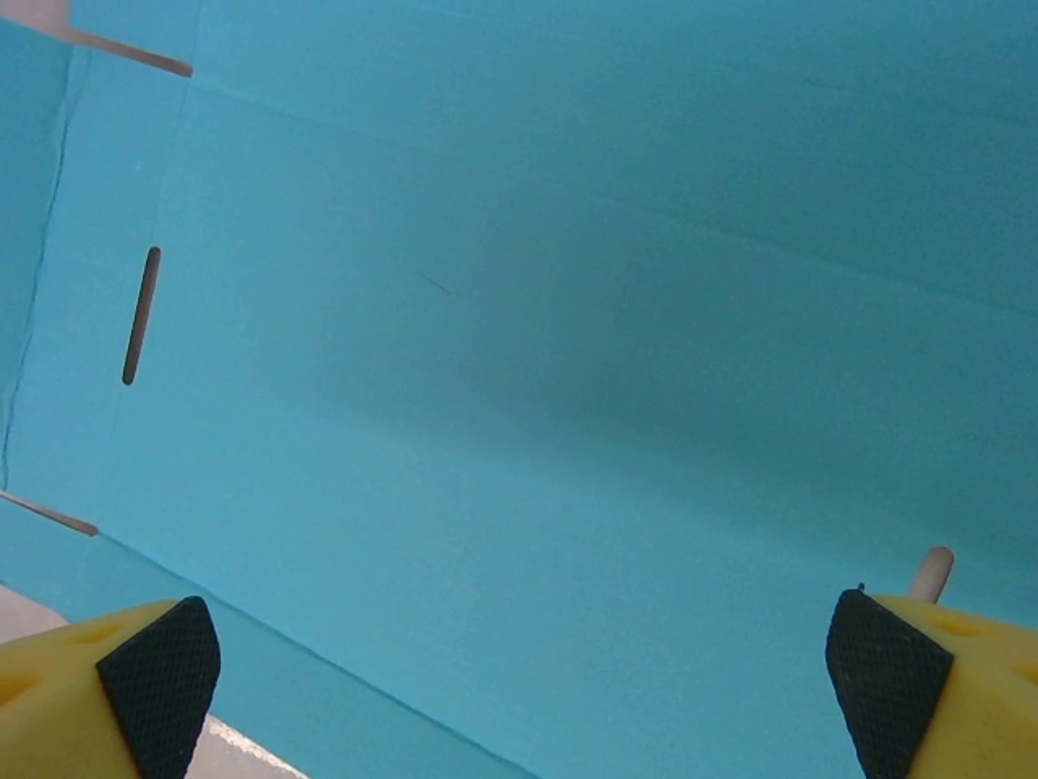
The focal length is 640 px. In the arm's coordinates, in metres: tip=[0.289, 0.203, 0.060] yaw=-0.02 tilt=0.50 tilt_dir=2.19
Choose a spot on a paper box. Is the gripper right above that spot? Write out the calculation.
Paper box: pixel (592, 333)
Where the gripper would land: (592, 536)
Error right in the image ≈ 0.000 m
Error up in the image ≈ 0.044 m
Image right, in the arm's axes = (cos(yaw), sin(yaw)) = (cos(-0.02), sin(-0.02)) = (1.000, -0.020)
Image up, in the arm's axes = (-sin(yaw), cos(yaw)) = (0.020, 1.000)
Move = error right × image right + error up × image up = 0.000 × (1.000, -0.020) + 0.044 × (0.020, 1.000) = (0.001, 0.044) m
Target = tip + move = (0.289, 0.203) + (0.001, 0.044) = (0.290, 0.247) m
Length of the move = √(0.001² + 0.044²) = 0.044 m
Lined up (within 0.02 m)? 0.044 ≥ 0.02, so no
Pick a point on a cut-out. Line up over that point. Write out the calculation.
Cut-out: pixel (153, 260)
Where the gripper would land: (592, 536)
Error right in the image ≈ -0.123 m
Error up in the image ≈ 0.068 m
Image right, in the arm's axes = (cos(yaw), sin(yaw)) = (cos(-0.02), sin(-0.02)) = (1.000, -0.020)
Image up, in the arm's axes = (-sin(yaw), cos(yaw)) = (0.020, 1.000)
Move = error right × image right + error up × image up = -0.123 × (1.000, -0.020) + 0.068 × (0.020, 1.000) = (-0.122, 0.070) m
Target = tip + move = (0.289, 0.203) + (-0.122, 0.070) = (0.167, 0.273) m
Length of the move = √((-0.122)² + 0.070²) = 0.141 m
Lined up to begin with (within 0.02 m)? 0.141 ≥ 0.02, so no
